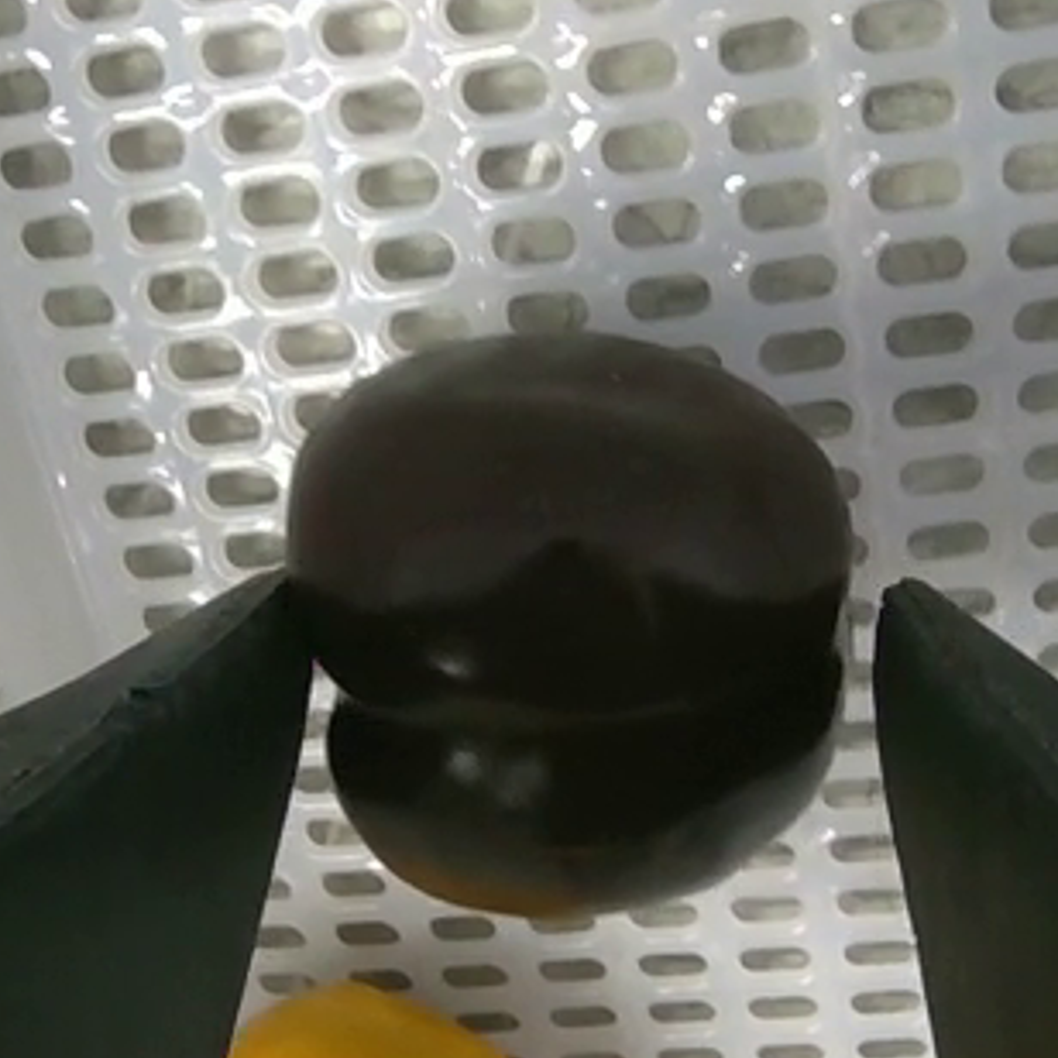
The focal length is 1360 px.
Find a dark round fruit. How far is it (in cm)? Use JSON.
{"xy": [571, 544], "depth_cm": 13.2}
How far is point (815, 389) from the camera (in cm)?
17.3
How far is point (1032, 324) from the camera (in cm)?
16.8
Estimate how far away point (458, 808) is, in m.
0.14
